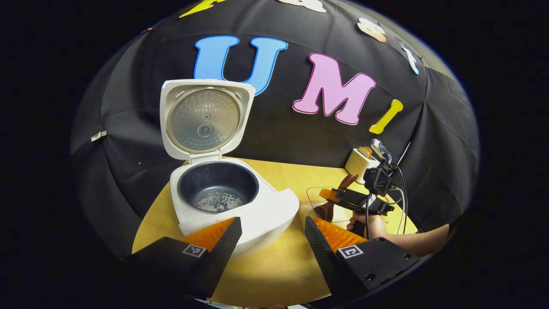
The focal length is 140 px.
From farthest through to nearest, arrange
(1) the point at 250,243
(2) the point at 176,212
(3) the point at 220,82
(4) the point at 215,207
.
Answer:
(4) the point at 215,207, (3) the point at 220,82, (2) the point at 176,212, (1) the point at 250,243

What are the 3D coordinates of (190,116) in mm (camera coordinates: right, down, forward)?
(-201, -117, 276)

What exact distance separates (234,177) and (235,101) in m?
0.252

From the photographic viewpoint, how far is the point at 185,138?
0.303 m

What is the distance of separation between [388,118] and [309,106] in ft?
1.739

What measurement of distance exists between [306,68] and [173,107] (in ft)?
1.488

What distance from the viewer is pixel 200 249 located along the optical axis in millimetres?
63

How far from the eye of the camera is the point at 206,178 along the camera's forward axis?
391mm

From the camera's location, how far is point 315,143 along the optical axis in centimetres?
66.4

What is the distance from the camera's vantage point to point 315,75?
41.0cm

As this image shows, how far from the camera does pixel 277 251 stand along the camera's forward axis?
0.302 meters

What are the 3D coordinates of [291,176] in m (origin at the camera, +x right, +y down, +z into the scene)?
(0.090, 0.097, 0.670)

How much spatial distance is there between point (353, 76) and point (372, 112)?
0.248 m

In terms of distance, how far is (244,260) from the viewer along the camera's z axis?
255 millimetres

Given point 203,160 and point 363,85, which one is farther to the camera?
point 363,85

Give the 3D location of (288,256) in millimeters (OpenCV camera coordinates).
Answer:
(41, 306, 289)

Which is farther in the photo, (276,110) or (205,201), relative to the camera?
(276,110)

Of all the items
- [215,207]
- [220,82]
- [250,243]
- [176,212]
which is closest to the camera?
[250,243]

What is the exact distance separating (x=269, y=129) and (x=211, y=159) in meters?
0.292

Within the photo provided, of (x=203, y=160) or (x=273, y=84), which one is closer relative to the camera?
(x=203, y=160)

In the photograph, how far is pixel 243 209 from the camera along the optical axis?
0.210 meters

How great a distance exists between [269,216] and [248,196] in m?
0.191

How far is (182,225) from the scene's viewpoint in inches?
5.73
